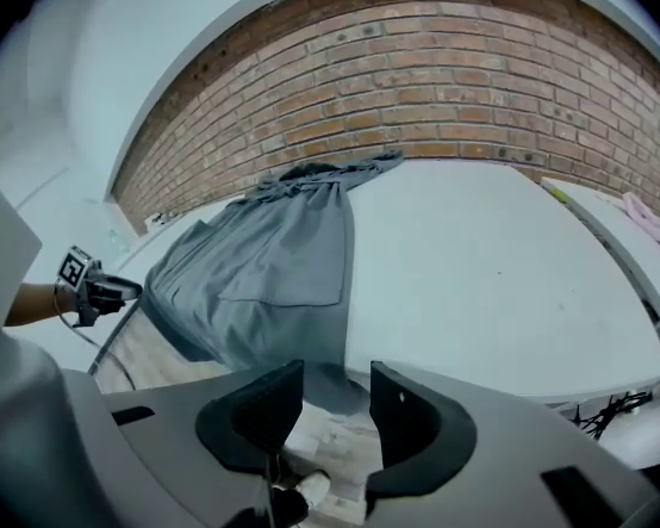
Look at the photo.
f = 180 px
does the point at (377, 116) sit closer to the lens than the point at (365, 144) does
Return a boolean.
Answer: true
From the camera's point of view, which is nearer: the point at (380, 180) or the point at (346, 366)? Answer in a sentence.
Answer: The nearer one is the point at (346, 366).
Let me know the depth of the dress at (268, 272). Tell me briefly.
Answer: 7.2 inches from the camera.
